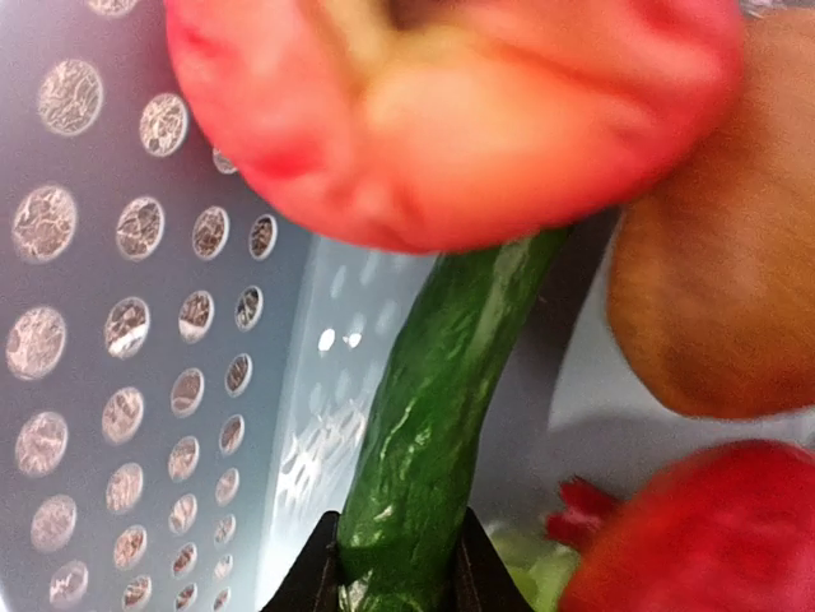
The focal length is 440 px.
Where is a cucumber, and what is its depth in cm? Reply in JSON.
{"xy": [427, 422], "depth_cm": 6.5}
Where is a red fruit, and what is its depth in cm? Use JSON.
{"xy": [446, 103], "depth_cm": 4.1}
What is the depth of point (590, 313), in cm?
8.6
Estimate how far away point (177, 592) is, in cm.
8.0
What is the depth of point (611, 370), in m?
0.085
